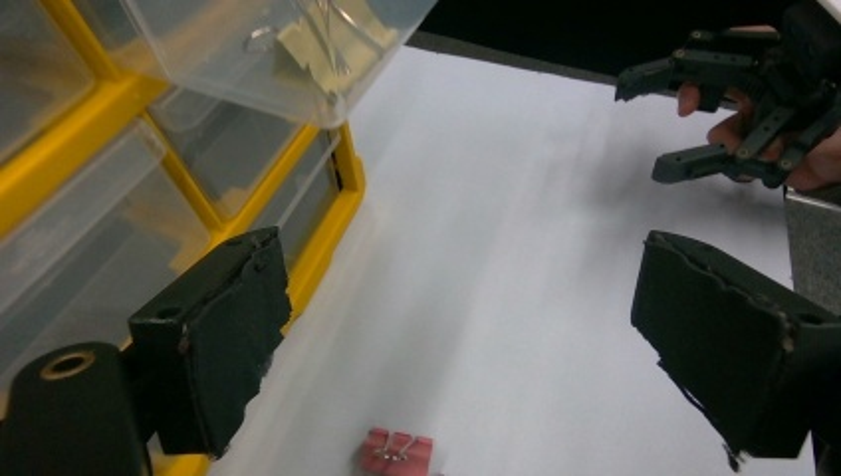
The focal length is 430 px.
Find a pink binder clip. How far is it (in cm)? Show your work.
Pixel: (395, 451)
Edge pixels: (361, 452), (431, 452)
Apparent size = 431 - 361 = 70 px
Real size ≈ 4.4 cm
Distance from the camera = focal length * real size / apparent size = 430 * 4.4 / 70 = 27.0 cm
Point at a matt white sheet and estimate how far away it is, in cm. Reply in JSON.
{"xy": [465, 342], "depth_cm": 32.3}
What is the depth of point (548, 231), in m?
0.379
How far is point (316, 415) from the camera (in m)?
0.295
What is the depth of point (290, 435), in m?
0.288
